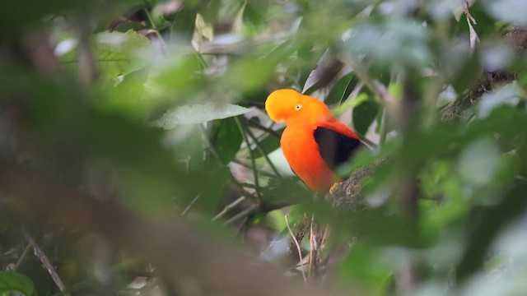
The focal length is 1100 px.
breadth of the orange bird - 0.13 m
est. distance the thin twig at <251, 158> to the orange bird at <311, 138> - 0.14 m
